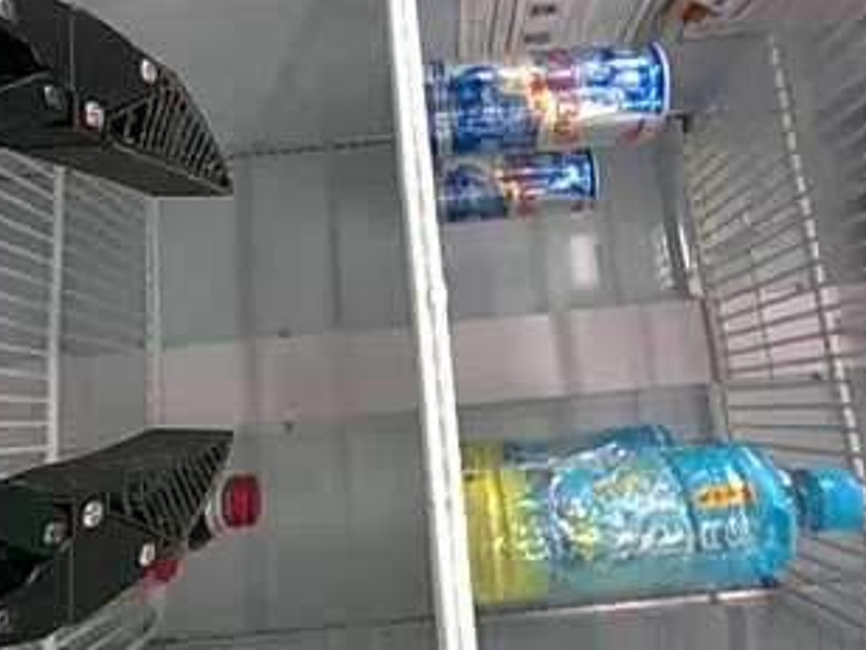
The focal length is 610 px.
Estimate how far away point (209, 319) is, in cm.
64.1
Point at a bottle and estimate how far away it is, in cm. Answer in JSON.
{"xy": [676, 519], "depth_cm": 29.3}
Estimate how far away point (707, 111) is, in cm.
58.9
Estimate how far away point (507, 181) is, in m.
0.46
